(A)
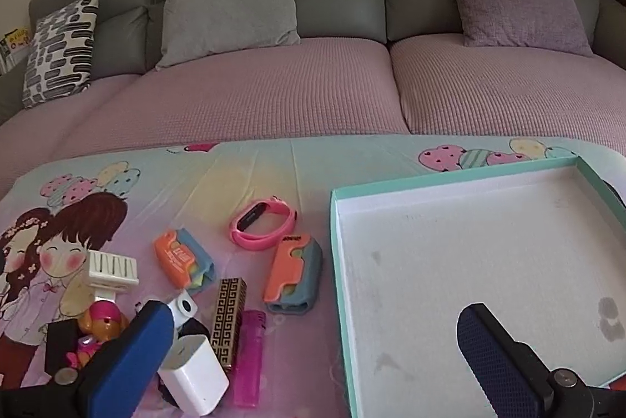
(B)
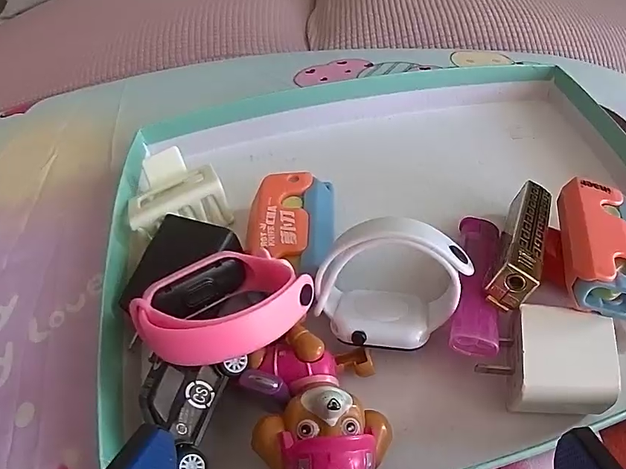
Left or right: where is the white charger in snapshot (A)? left
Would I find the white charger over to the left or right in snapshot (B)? right
